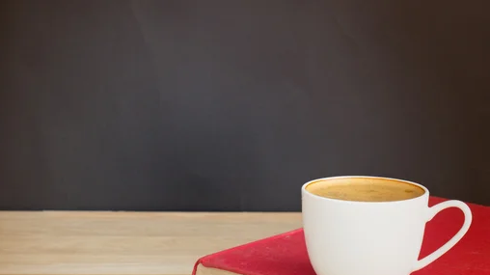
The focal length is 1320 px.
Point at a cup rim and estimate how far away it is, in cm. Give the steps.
Location: (364, 202)
Opposite edges: (301, 188), (429, 193)
Apparent size = √((429 - 301)² + (193 - 188)²) = 128 px
Real size ≈ 8.3 cm
Depth = focal length × real size / apparent size = 1320 × 8.3 / 128 = 85.6 cm
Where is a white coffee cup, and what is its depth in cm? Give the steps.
Location: (368, 232)
Opposite edges: (305, 232), (467, 230)
Apparent size = √((467 - 305)² + (232 - 230)²) = 162 px
Real size ≈ 10.3 cm
Depth = focal length × real size / apparent size = 1320 × 10.3 / 162 = 83.9 cm
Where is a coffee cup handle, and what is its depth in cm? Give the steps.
Location: (452, 239)
Opposite edges: (414, 271), (461, 202)
Apparent size = √((461 - 414)² + (271 - 202)²) = 83 px
Real size ≈ 5.5 cm
Depth = focal length × real size / apparent size = 1320 × 5.5 / 83 = 87.5 cm
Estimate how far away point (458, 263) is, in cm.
90.4
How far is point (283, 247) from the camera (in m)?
0.943
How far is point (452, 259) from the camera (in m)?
0.916
